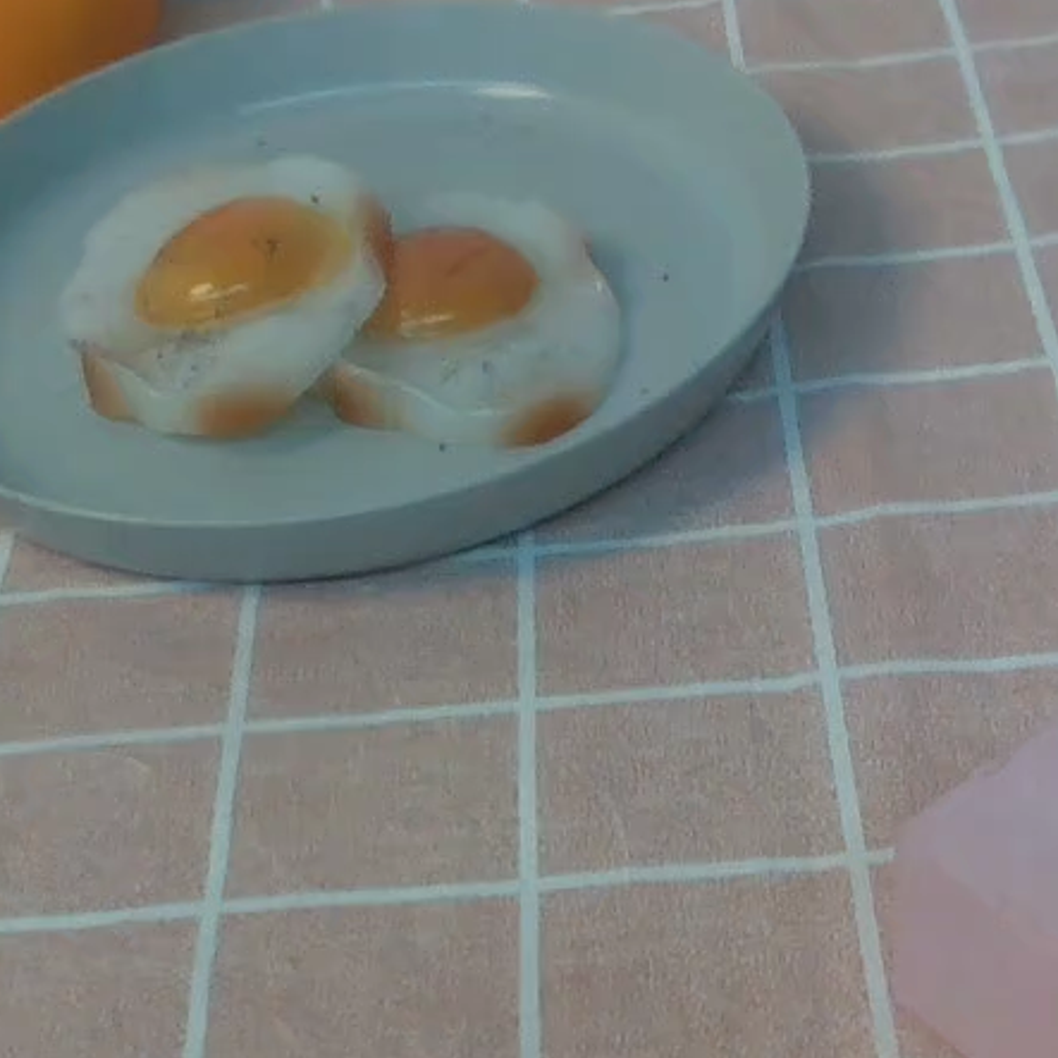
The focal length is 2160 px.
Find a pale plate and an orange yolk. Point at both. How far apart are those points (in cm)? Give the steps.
Pale plate: pixel (569, 108), depth ≈ 46.7 cm
Orange yolk: pixel (261, 247), depth ≈ 42.3 cm
Offset in the image plane ≈ 7.6 cm
Depth offset = 46.7 - 42.3 = 4.4 cm
Total distance = √(offset in the image plane² + depth offset²) = √(7.6² + 4.4²) = 8.8 cm
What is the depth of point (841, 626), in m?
0.347
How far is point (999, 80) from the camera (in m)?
0.460
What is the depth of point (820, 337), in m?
0.405
